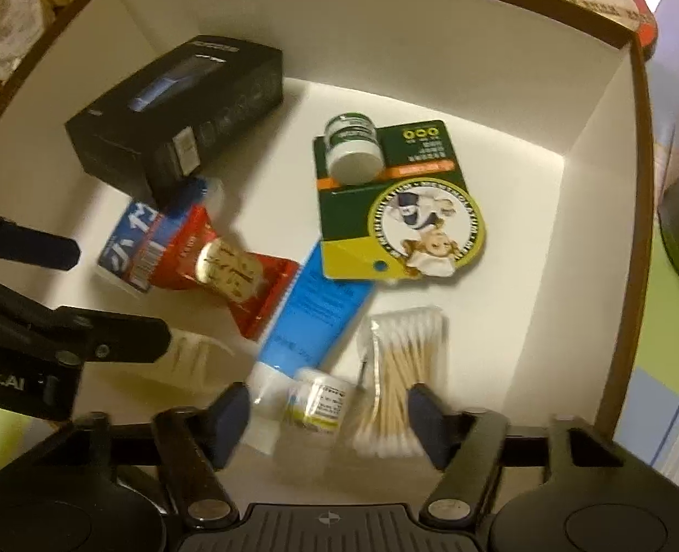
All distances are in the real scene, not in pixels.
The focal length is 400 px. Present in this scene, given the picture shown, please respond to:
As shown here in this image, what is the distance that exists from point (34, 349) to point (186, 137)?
0.144 m

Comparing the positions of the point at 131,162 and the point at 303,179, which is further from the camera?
the point at 303,179

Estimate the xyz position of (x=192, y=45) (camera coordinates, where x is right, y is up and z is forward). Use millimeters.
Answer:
(-100, 160, 237)

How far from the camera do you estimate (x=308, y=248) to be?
0.235 m

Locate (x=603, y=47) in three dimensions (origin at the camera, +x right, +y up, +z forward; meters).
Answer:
(0.124, 0.108, 0.139)

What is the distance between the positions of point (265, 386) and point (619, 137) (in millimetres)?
203

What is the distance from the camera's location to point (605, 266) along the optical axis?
129 mm

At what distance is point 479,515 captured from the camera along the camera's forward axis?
55 millimetres

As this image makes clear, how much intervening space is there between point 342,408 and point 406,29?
200mm

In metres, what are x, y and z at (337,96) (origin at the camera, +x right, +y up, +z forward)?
(-0.001, 0.124, 0.262)

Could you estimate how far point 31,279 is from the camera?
23.8 centimetres

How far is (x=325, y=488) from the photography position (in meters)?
0.195

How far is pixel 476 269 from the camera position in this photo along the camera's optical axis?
21.9cm

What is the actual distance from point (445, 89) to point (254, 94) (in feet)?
0.386

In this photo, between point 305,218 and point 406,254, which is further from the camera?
point 305,218

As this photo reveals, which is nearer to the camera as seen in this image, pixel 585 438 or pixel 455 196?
pixel 585 438

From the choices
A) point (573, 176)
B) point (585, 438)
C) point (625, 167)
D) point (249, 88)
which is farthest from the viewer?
point (249, 88)

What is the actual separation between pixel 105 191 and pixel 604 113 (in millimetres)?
328

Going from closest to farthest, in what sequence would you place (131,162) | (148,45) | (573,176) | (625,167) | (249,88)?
(625,167)
(131,162)
(573,176)
(249,88)
(148,45)

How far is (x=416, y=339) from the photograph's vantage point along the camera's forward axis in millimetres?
201

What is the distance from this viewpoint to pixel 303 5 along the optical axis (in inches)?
7.74

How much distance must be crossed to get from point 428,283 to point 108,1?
30.2cm

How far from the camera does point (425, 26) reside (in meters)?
0.182
